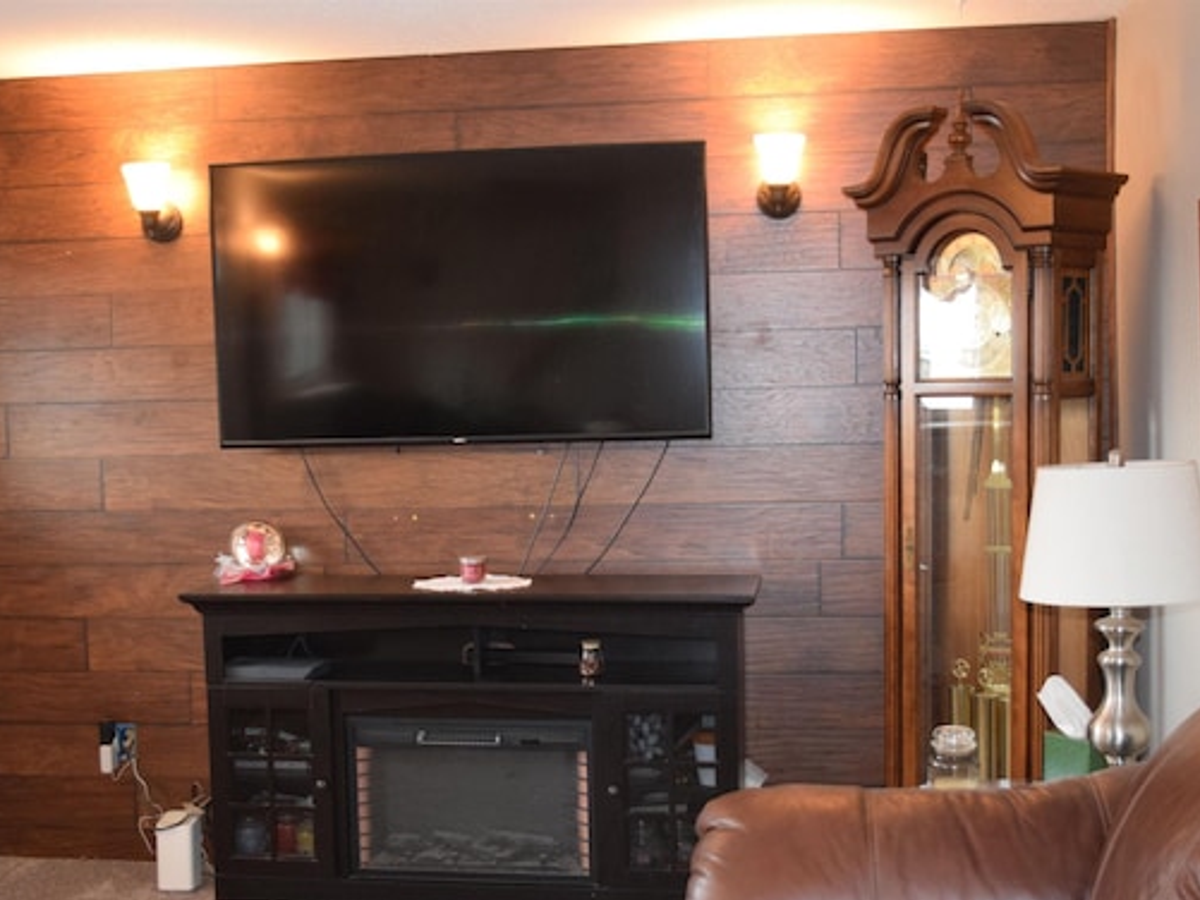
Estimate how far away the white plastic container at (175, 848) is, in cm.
452.0
